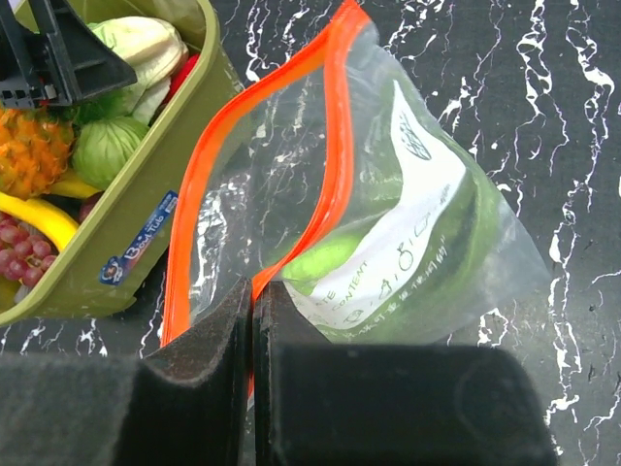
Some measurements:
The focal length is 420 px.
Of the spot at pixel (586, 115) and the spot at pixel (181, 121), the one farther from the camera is the spot at pixel (586, 115).
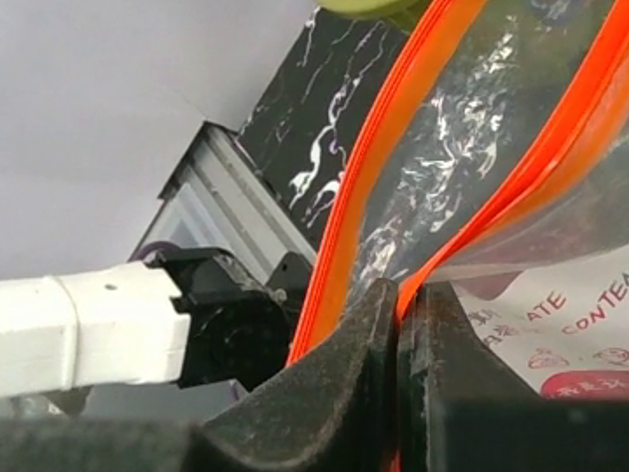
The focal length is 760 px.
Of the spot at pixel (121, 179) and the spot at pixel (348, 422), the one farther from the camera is the spot at pixel (121, 179).
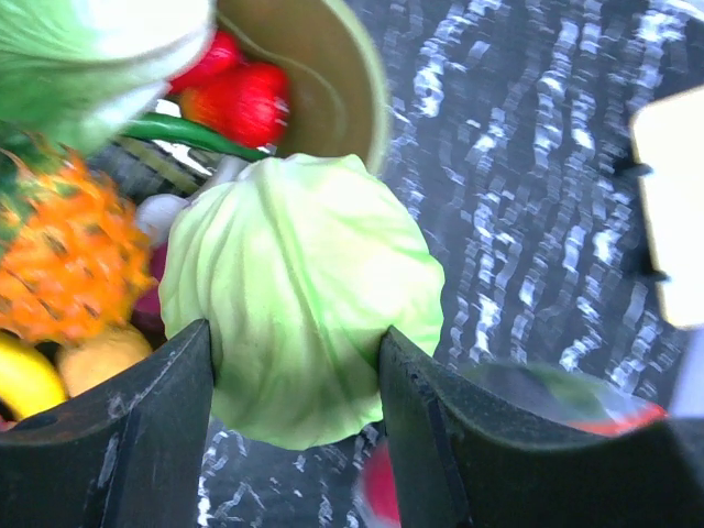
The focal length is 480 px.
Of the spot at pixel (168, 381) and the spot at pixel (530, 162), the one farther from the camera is the spot at pixel (530, 162).
